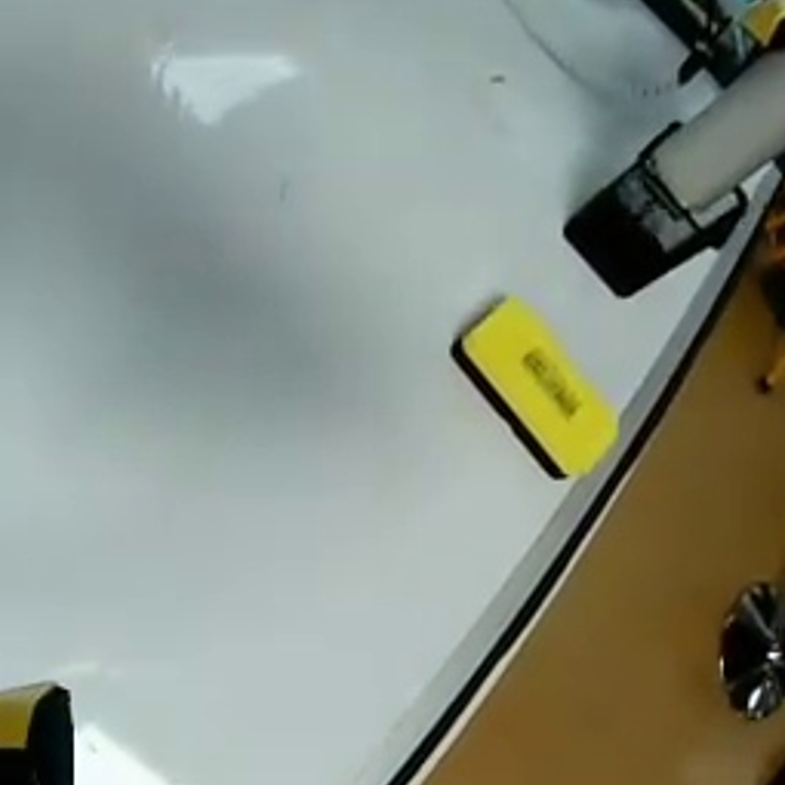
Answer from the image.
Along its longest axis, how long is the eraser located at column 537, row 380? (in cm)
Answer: Around 11.3 centimeters long.
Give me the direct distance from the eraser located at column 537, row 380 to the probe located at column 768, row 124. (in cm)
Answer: Around 20.5 centimeters, point to point.
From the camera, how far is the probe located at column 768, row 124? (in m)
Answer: 0.302 meters, roughly.
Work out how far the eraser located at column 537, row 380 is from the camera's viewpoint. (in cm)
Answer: Roughly 38.1 centimeters from the viewpoint.
